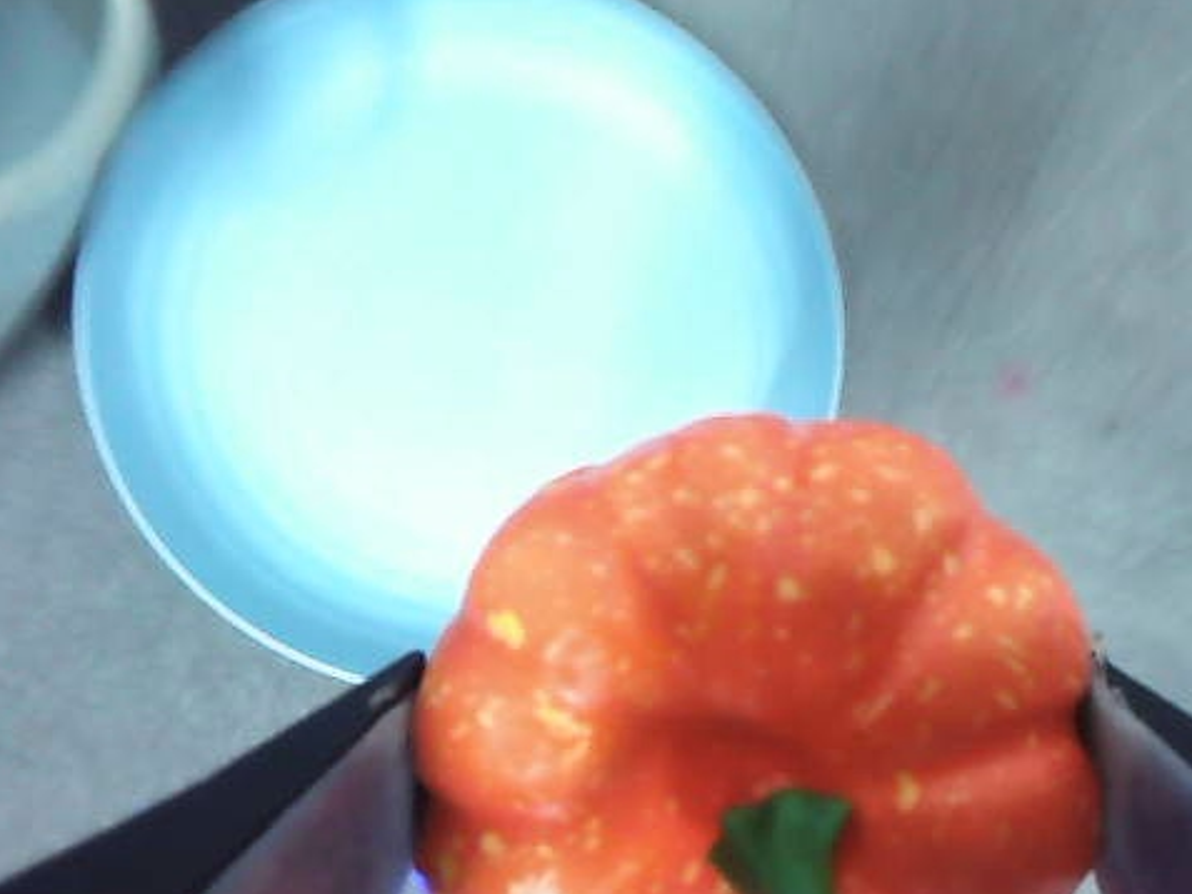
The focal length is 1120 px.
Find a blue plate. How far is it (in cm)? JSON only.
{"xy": [451, 230], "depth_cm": 32.4}
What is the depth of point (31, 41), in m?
0.213
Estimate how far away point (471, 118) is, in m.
0.324
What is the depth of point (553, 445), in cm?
33.1
